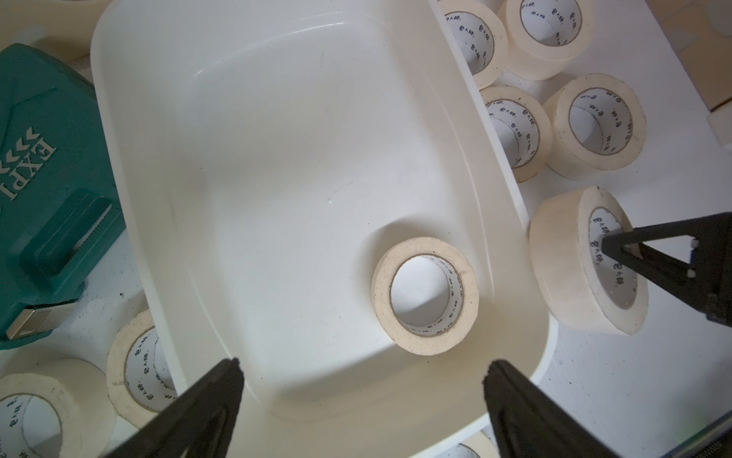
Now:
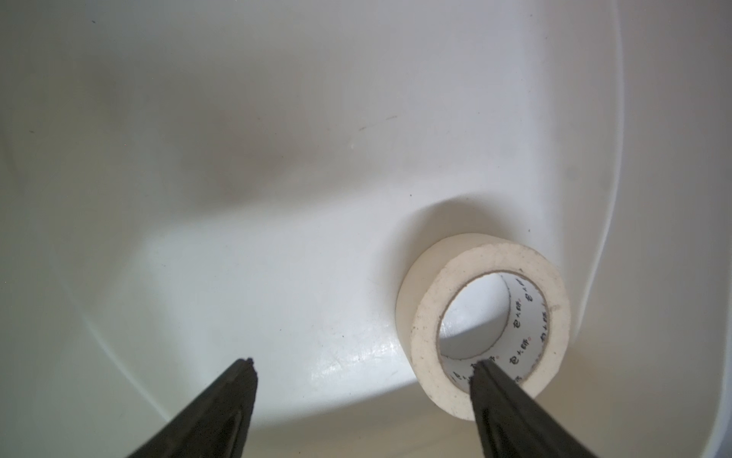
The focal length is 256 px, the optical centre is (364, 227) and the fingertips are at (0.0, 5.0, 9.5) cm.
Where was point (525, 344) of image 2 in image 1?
[456, 303]
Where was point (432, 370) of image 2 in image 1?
[391, 321]
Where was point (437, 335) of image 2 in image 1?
[390, 299]
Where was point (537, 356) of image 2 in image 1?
[460, 307]
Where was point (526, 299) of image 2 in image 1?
[450, 273]
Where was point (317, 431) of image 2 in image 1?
[330, 388]
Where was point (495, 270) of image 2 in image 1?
[418, 254]
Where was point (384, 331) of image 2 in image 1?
[365, 310]
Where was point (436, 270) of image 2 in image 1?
[382, 260]
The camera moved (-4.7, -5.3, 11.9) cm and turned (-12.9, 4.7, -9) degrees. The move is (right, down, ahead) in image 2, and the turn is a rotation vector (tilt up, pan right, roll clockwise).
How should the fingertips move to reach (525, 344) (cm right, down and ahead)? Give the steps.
In image 1: (456, 303)
Lens distortion: small
Corrected for the turn = (456, 303) rotated by (12.9, -4.7, 9) degrees = (422, 253)
Disparity in x = 422 - 525 = -103 px
Pixels from centre = 422 - 364 = 58 px
Depth = (focal length * move right - pixels from centre * move ahead) / disparity = (256 * (-4.7) - 58 * 11.9) / (-103) = (-1203.2 - 690.2) / (-103) = -1893.4 / (-103) = 18.4 cm
Right of the camera ≈ 11.7 cm
Down from the camera ≈ 7.8 cm
Offset = (right, down, depth) - fingertips = (11.7, 7.8, 18.4) - (0.0, 5.0, 9.5) = (11.7, 2.8, 8.9) cm
Between the fingers? no
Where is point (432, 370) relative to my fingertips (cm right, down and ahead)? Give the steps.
In image 1: (391, 321)
Lens distortion: small
Corrected for the turn = (391, 321) rotated by (12.9, -4.7, 9) degrees = (359, 261)
Disparity in y = 261 - 370 = -109 px
Pixels from centre = 261 - 227 = 34 px
Depth = (focal length * move down - pixels from centre * move ahead) / disparity = (256 * (-5.3) - 34 * 11.9) / (-109) = (-1356.8 - 404.6) / (-109) = -1761.4 / (-109) = 16.2 cm
Right of the camera ≈ 4.3 cm
Down from the camera ≈ 8.5 cm
Offset = (right, down, depth) - fingertips = (4.3, 8.5, 16.2) - (0.0, 5.0, 9.5) = (4.3, 3.5, 6.7) cm
Between the fingers? no
